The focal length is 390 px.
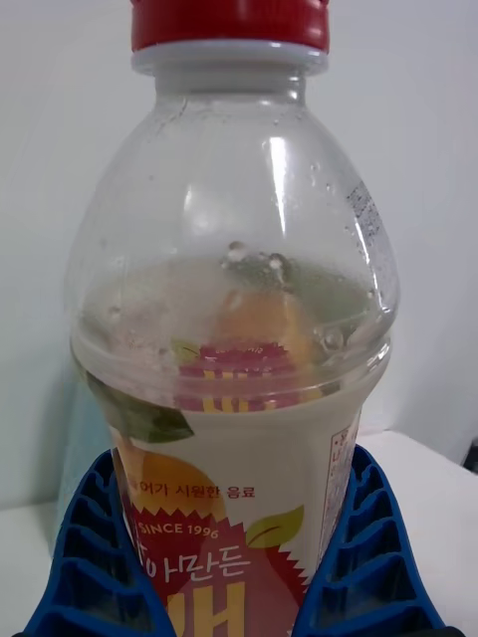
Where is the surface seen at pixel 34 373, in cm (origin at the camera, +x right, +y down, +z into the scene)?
(-21.1, 5.5, 40.5)

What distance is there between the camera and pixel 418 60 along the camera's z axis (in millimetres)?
589

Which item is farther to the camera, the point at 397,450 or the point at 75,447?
the point at 397,450

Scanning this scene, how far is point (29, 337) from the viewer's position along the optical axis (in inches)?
15.36

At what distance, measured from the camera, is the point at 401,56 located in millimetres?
565

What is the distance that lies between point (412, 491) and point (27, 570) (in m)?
0.626

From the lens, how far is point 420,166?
2.227 ft

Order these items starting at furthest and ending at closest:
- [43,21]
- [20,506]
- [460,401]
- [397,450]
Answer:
[460,401] → [397,450] → [20,506] → [43,21]

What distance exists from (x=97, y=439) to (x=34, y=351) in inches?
5.11

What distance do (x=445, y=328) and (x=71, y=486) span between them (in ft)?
2.957

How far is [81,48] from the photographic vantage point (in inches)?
13.32

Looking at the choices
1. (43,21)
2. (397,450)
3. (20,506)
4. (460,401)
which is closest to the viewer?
(43,21)

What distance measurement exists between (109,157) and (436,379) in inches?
38.29

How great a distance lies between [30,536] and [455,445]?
132.8 centimetres

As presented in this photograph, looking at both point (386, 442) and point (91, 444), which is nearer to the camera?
point (91, 444)

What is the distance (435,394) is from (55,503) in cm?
96.3

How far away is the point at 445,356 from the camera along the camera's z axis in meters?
1.014

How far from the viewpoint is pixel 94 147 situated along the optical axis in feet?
1.215

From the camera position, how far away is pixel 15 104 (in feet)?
1.065

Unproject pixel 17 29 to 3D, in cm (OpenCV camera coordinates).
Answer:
(-17.6, -23.3, 31.0)

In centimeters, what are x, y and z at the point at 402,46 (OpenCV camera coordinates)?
(23.9, -39.7, 56.1)

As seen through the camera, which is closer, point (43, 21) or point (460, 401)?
point (43, 21)

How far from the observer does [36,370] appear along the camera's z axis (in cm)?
40.4
